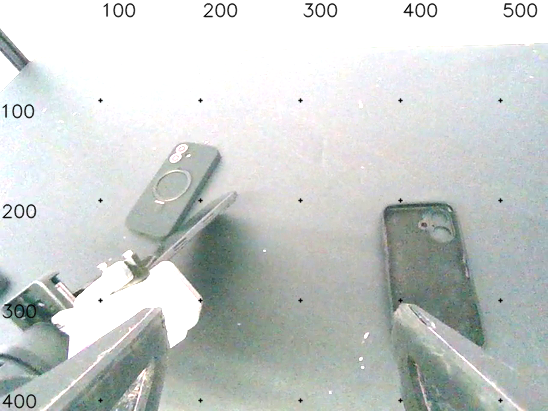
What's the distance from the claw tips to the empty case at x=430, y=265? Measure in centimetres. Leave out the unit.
27.6
